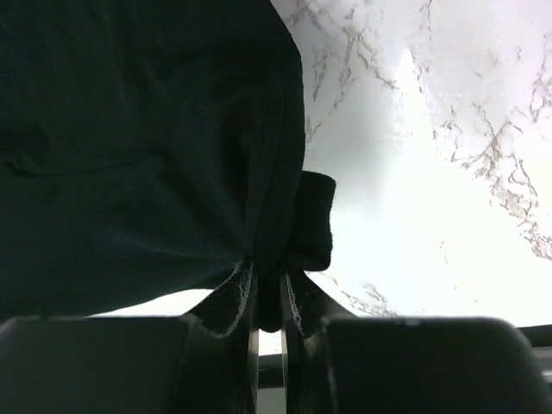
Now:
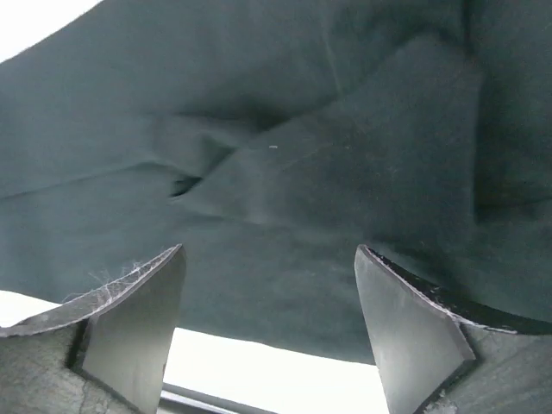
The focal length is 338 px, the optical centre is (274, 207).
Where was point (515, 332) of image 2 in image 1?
on the gripper
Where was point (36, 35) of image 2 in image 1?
out of view
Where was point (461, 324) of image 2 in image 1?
on the gripper
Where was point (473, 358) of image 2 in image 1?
on the gripper
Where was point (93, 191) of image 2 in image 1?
out of view
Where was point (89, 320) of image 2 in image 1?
on the gripper
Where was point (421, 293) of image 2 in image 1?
on the gripper
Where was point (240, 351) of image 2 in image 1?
hidden
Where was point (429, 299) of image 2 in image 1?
on the gripper
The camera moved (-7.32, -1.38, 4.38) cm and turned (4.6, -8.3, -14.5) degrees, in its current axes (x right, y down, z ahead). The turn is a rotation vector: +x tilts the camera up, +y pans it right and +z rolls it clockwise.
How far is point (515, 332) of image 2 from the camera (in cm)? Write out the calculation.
Same point in image 1: it moves with the camera, so can't triangulate
Depth ≈ 5.6 cm
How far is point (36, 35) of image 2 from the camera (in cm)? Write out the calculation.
Same point in image 1: out of view, so can't triangulate
Depth ≈ 26.3 cm
